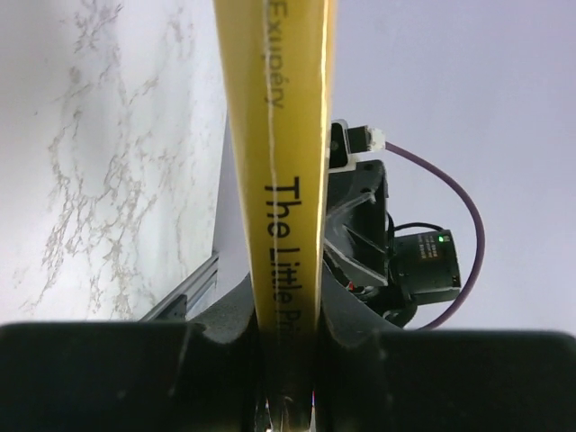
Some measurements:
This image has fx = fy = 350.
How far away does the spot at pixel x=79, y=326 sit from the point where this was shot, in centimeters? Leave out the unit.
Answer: 3
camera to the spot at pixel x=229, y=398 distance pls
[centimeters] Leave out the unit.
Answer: 6
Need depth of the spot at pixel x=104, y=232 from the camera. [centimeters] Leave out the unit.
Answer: 35
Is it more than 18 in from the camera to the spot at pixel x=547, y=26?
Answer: Yes.
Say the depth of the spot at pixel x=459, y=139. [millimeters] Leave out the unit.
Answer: 715
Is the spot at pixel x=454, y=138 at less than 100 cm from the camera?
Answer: Yes.
